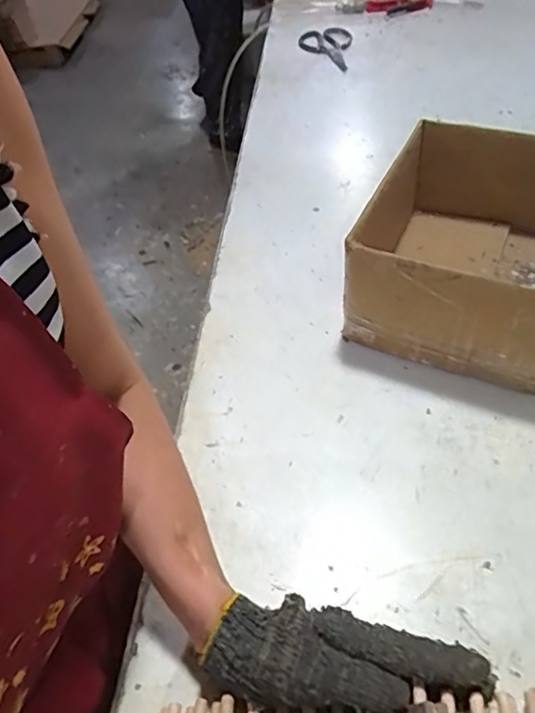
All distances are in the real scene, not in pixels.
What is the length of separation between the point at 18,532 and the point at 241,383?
35.2 centimetres

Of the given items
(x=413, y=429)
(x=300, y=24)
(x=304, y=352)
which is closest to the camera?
(x=413, y=429)

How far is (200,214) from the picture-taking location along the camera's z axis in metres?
2.271

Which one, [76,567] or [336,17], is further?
[336,17]

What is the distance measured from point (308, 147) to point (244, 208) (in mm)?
181

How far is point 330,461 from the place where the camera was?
0.512 m

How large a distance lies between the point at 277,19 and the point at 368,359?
0.913m

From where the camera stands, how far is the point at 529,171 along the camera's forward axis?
25.14 inches

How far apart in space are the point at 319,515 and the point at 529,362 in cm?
23.2

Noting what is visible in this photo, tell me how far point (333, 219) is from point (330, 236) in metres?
0.037

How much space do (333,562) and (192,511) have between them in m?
0.126

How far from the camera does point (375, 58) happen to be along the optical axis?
1033 mm

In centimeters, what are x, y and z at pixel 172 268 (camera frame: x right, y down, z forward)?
(-35.1, -32.5, 209.1)

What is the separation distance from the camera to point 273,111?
939 mm

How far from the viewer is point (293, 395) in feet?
1.846

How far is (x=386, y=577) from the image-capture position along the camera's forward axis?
17.35 inches

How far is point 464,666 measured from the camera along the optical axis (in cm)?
34.5

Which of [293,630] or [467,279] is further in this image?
[467,279]

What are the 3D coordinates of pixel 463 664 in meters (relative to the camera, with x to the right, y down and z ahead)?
(0.120, 0.188, 0.345)

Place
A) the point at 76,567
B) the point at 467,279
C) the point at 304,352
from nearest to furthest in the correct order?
the point at 76,567 → the point at 467,279 → the point at 304,352

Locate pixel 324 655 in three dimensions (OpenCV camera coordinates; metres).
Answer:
(0.034, 0.179, 0.339)

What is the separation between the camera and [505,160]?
65.3 cm
